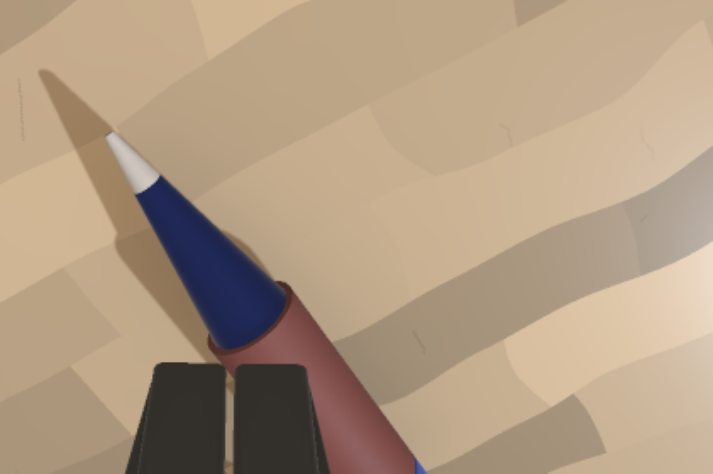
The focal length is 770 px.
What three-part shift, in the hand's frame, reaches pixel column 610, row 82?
The gripper-frame move from the fingertips to pixel column 610, row 82 is 0.062 m right, 0.021 m up and 0.050 m forward.
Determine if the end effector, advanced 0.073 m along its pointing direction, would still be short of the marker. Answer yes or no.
no
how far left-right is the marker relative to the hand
Measured left/right from the fingertips, the marker sits 0.005 m right.
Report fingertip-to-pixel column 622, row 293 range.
The distance separating pixel column 622, row 293 from the fingertips is 0.088 m.
